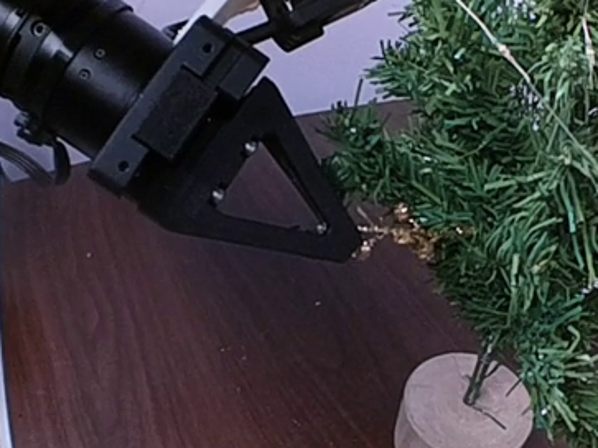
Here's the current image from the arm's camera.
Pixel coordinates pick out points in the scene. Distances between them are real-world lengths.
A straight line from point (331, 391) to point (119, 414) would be 0.17 m long.
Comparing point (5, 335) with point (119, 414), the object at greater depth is point (5, 335).
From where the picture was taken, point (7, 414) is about 0.39 m away.
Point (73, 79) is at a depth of 0.18 m.
